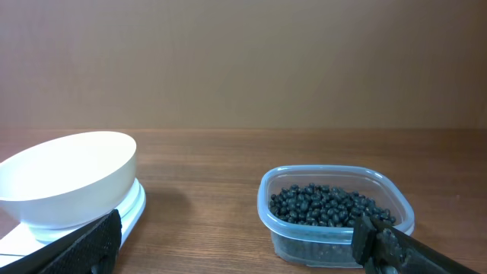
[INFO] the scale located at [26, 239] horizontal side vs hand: Left
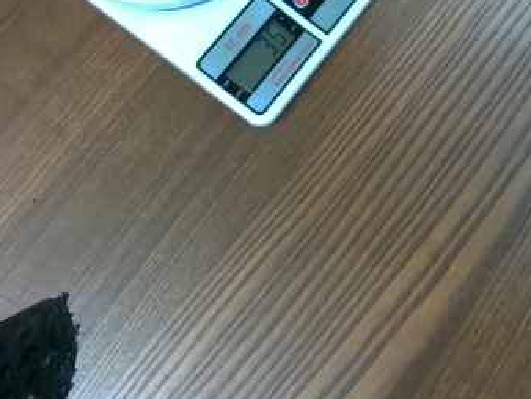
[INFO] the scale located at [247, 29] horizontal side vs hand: Left
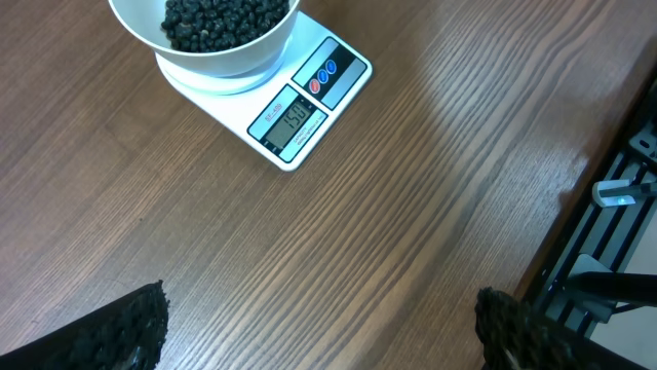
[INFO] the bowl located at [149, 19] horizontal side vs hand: Left
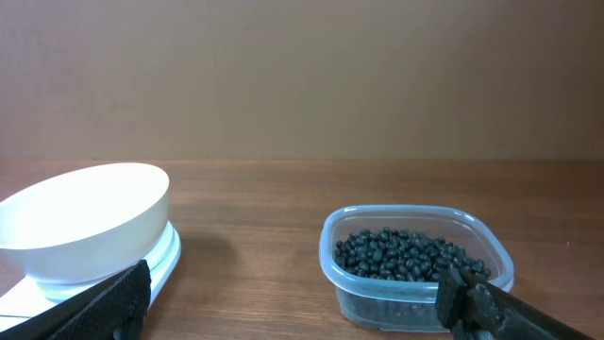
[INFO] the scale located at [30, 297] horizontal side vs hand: Left
